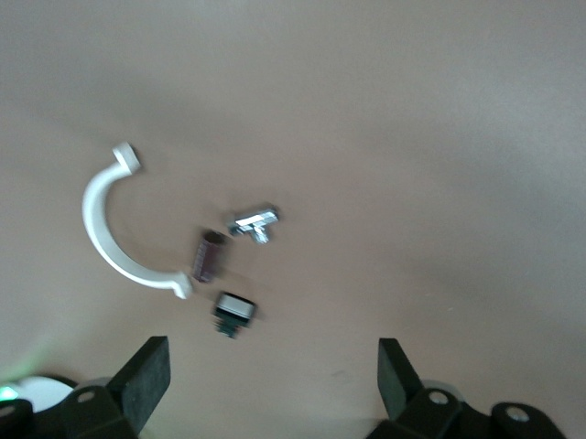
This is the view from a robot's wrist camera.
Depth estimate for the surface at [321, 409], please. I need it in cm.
Roughly 54.5 cm from the viewpoint.
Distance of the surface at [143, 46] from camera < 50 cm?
yes
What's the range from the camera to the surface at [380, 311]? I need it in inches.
Depth: 18.0 in.
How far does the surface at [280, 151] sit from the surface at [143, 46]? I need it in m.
It's about 0.176 m.
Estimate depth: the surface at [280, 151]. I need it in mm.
Around 389 mm.
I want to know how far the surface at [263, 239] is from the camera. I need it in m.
Roughly 0.418 m.
